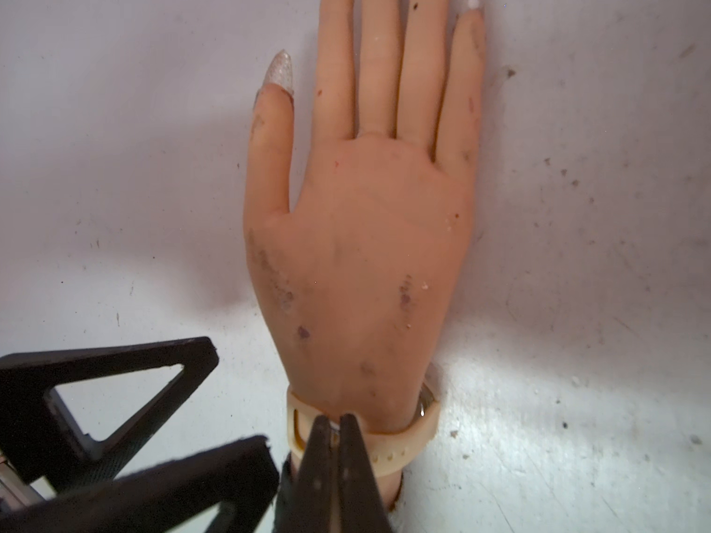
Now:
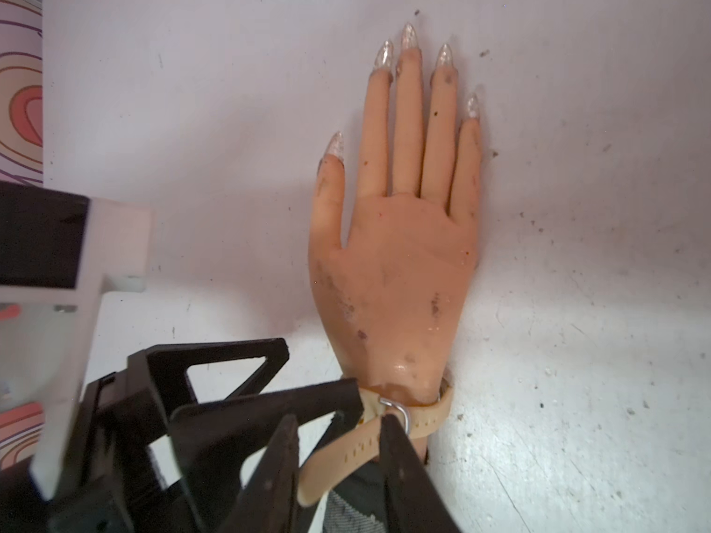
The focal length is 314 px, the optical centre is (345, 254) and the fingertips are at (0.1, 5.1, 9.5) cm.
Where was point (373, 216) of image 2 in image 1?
[327, 166]
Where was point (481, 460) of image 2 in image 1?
[480, 488]
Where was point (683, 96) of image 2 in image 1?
out of view
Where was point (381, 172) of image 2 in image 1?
[342, 104]
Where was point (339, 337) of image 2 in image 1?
[278, 333]
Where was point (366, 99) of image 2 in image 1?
out of view
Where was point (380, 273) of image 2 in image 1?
[332, 247]
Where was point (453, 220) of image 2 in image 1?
[439, 168]
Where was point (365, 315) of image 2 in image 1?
[308, 305]
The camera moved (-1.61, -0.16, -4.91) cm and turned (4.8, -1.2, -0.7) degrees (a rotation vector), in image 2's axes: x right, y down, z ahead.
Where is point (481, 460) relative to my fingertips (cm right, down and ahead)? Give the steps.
Match in image 1: (480, 488)
Lens distortion: small
Without the rotation = (480, 488) rotated by (-4.8, 1.2, 0.7) degrees = (495, 536)
Disparity in y = 536 - 460 = 76 px
Pixels from centre = 536 - 254 = 282 px
Depth = (focal length * move down - pixels from centre * move ahead) / disparity = (314 * (-0.16) - 282 * (-4.91)) / 76 = (-50.24 - (-1384.62)) / 76 = 1334.38 / 76 = 17.6 cm
Right of the camera: about 7.6 cm
Down from the camera: about 10.8 cm
Offset = (right, down, depth) - fingertips = (7.6, 10.8, 17.6) - (0.1, 5.1, 9.5) = (7.5, 5.7, 8.1) cm
Is that point where the fingertips would close? no
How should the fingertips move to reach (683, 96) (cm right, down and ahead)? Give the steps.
Match in image 1: out of view, so can't triangulate
Depth by eye: about 13.3 cm
Right of the camera: about 14.4 cm
Down from the camera: about -6.2 cm
Offset = (right, down, depth) - fingertips = (14.4, -6.2, 13.3) - (0.1, 5.1, 9.5) = (14.3, -11.3, 3.8) cm
Is that point where the fingertips would close? no
